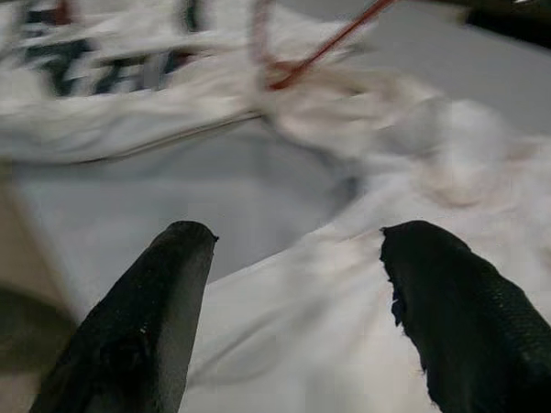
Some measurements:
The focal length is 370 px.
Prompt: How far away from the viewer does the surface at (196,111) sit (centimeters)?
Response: 31.6cm

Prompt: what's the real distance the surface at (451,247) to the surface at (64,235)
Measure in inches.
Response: 9.1in

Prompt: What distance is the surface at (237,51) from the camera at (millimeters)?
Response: 396mm

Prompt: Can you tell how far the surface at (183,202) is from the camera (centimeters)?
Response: 26.0cm

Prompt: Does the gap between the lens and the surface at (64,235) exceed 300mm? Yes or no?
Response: No

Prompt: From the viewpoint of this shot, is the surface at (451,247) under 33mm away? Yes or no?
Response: No

